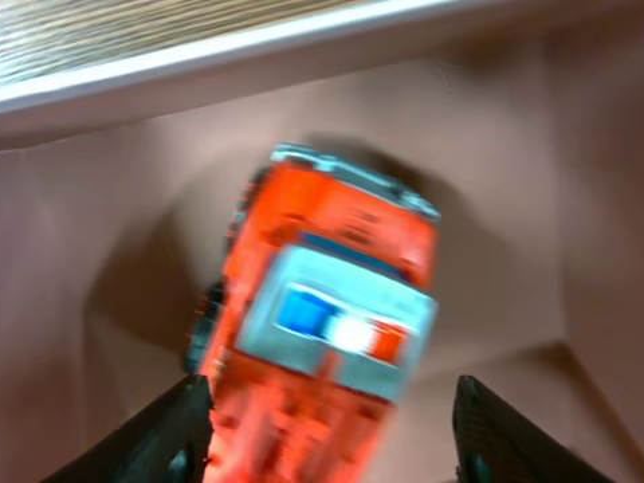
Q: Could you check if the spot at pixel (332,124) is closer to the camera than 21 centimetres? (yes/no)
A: yes
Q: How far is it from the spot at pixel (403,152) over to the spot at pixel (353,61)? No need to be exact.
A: 4 centimetres
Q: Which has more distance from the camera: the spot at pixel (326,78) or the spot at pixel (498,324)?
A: the spot at pixel (498,324)
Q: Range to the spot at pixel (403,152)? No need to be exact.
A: 16 centimetres
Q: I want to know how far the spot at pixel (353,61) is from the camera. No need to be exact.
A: 14 centimetres
